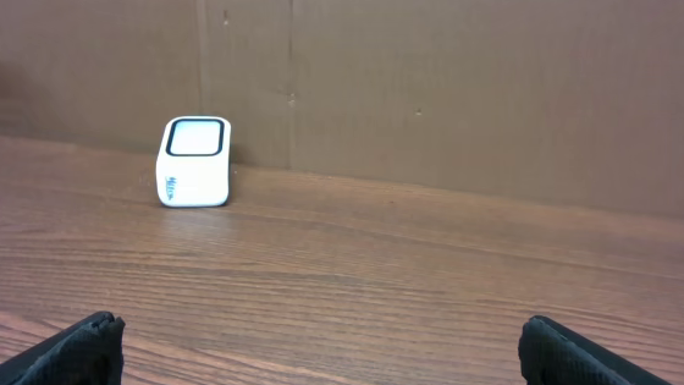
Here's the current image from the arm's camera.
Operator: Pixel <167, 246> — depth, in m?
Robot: Its depth is about 0.435 meters.
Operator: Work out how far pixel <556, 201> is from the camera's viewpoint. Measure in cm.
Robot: I'd say 60.4 centimeters.
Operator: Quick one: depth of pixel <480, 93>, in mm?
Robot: 558 millimeters, roughly.
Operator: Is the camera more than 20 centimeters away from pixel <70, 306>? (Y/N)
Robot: Y
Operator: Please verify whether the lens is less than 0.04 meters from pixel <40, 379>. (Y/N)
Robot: N
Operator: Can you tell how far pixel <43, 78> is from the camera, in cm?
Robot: 66.4 centimeters or so.
